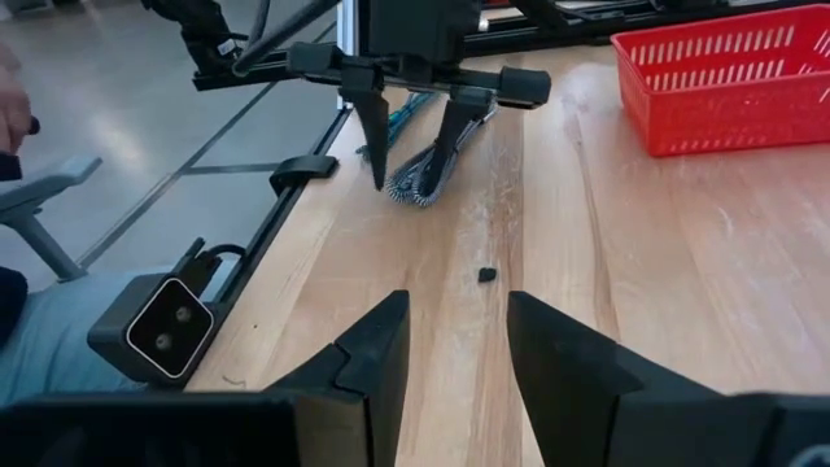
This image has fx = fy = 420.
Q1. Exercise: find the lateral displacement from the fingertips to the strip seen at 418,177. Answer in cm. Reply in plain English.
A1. The TCP must translate sideways to align with the strip seen at 418,177, by 1.1 centimetres left.

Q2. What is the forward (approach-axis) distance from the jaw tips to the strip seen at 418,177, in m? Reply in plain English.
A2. Measured along the approach axis, the fingertips are short of the strip seen at 418,177 by 0.224 metres.

